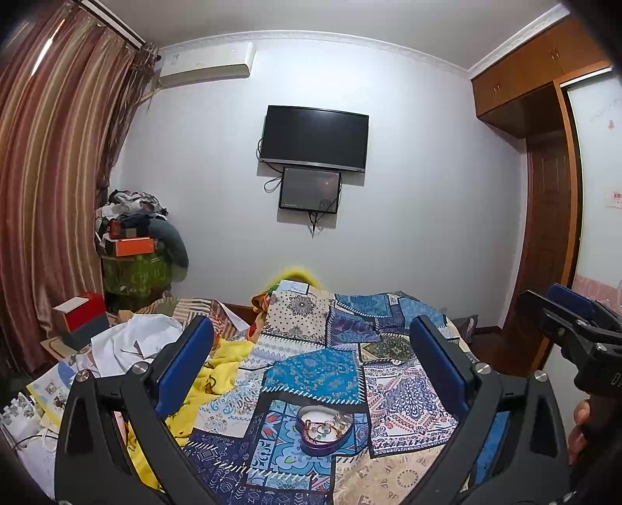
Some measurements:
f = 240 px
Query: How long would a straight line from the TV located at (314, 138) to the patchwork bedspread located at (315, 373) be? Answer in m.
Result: 1.464 meters
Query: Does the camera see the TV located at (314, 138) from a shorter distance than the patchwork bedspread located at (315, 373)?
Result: no
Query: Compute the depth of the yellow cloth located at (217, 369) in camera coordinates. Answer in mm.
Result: 530 millimeters
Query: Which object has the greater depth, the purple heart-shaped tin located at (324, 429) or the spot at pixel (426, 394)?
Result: the spot at pixel (426, 394)
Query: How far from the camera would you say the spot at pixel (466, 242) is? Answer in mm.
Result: 1718 millimeters
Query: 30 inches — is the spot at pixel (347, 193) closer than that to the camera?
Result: no
